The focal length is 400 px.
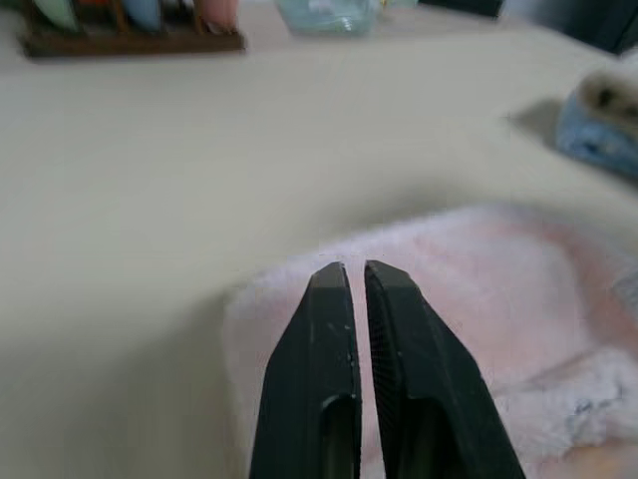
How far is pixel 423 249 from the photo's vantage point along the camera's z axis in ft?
0.754

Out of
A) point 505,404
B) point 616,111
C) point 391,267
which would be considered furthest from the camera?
point 616,111

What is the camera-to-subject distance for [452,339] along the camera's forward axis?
0.227 feet

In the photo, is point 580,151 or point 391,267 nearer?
point 391,267

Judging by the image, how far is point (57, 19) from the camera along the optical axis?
0.370 meters

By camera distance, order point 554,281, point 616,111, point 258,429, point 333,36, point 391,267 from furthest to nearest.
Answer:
point 333,36, point 616,111, point 554,281, point 391,267, point 258,429

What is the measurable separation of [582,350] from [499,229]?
87mm

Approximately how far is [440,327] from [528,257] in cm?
20.0

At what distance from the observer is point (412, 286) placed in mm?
81

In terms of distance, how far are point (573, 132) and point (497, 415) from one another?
383mm

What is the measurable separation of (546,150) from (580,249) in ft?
0.462

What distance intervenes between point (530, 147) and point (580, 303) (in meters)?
0.186

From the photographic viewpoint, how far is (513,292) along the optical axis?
0.714 feet

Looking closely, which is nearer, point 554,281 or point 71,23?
point 554,281

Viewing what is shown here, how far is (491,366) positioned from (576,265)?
0.353 ft

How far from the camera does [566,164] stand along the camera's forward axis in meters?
0.341

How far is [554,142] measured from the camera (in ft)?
1.208

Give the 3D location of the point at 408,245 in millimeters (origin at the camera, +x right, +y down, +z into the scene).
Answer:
(52, 3, 230)

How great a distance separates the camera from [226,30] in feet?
1.410

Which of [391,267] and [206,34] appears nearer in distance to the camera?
[391,267]

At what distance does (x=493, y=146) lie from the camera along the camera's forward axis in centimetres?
34.7

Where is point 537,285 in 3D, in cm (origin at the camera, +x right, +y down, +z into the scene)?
(12.5, 2.6, 22.4)

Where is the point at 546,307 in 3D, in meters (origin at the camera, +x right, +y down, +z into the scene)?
(0.124, 0.037, 0.214)
